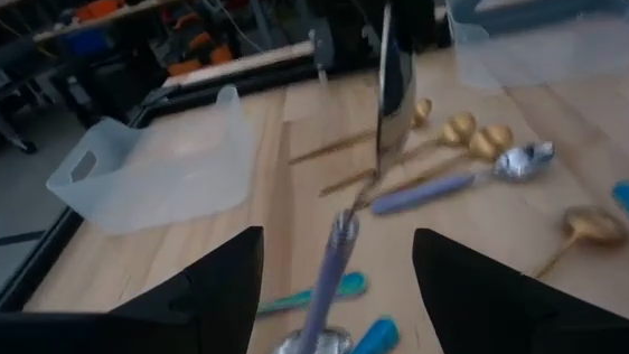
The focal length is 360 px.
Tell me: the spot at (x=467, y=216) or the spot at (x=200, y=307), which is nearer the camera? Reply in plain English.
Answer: Of the spot at (x=467, y=216) and the spot at (x=200, y=307), the shallower in depth is the spot at (x=200, y=307).
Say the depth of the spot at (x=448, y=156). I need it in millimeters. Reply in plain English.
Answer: In camera coordinates, the spot at (x=448, y=156) has a depth of 366 millimeters.
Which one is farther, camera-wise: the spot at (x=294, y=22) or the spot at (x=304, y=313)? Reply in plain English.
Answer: Out of the spot at (x=294, y=22) and the spot at (x=304, y=313), the one further from the camera is the spot at (x=294, y=22).
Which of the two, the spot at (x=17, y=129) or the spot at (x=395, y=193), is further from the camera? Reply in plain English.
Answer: Comparing how far the spot at (x=17, y=129) and the spot at (x=395, y=193) are from the camera, the farther is the spot at (x=17, y=129).
